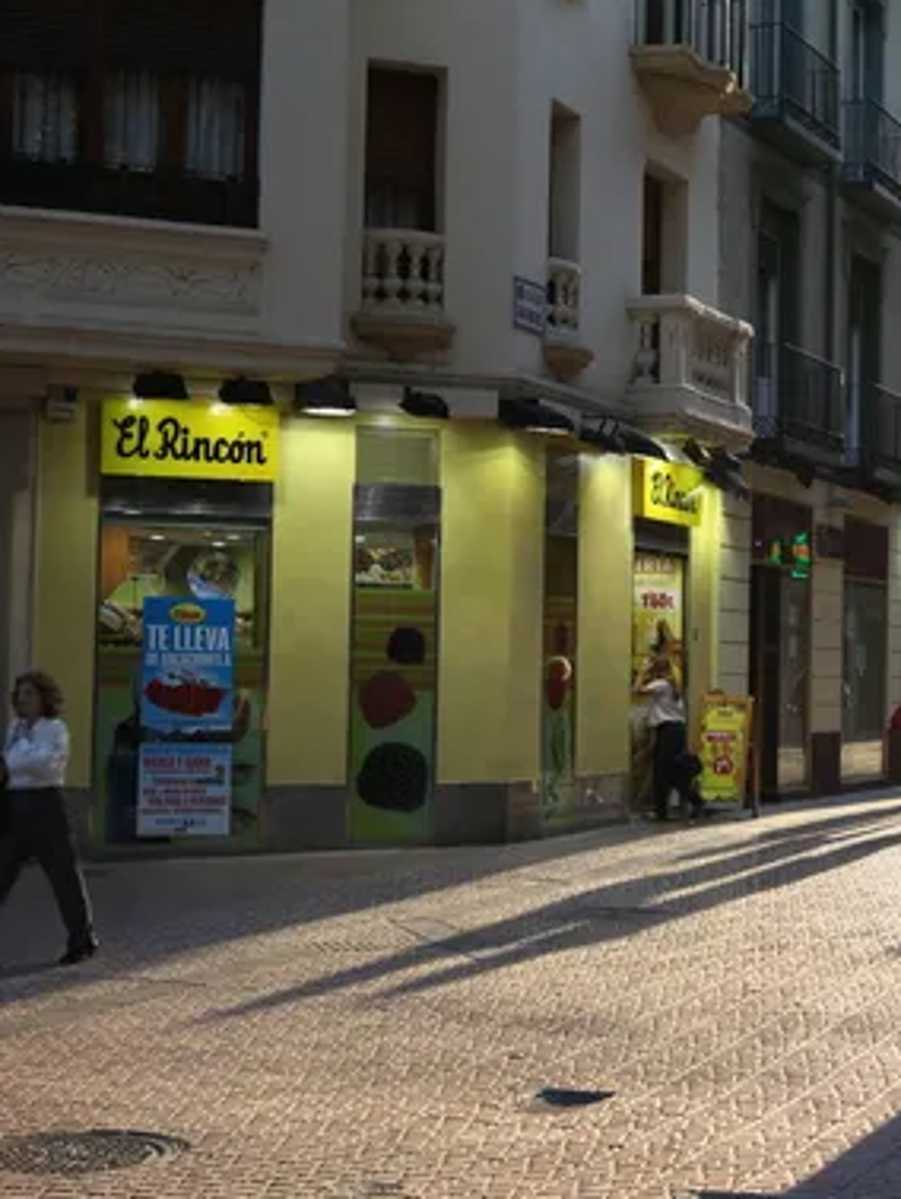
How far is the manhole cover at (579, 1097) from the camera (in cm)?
831.6
